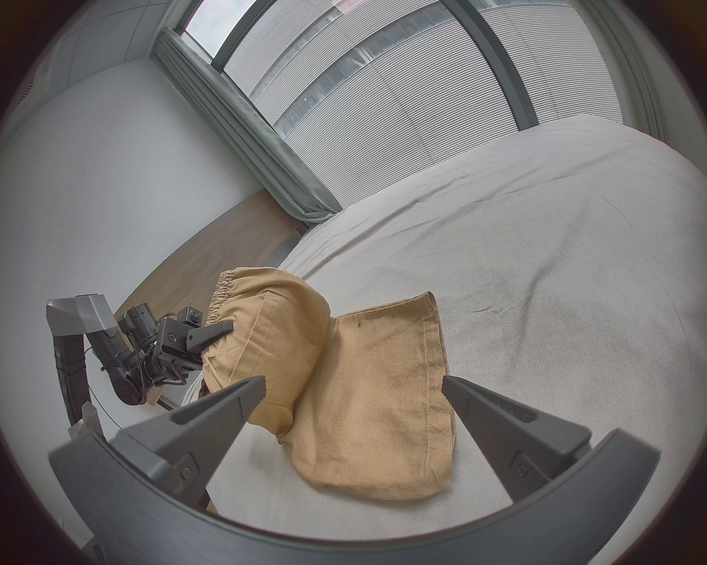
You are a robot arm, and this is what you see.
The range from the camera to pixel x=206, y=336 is 186 mm.
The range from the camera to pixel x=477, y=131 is 751 mm.
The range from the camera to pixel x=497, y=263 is 242 mm.
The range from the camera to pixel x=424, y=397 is 180 mm.
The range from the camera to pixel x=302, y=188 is 1210 mm.
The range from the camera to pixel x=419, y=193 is 643 mm.
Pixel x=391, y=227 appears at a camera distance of 561 mm.
